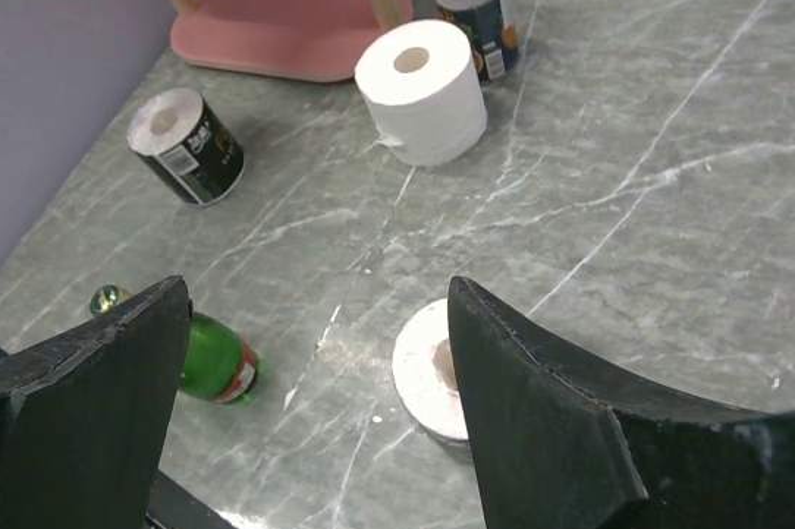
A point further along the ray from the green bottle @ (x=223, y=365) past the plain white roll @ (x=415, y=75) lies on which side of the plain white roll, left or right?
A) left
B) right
B) right
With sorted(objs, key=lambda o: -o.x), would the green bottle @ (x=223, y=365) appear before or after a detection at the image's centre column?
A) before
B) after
B) after
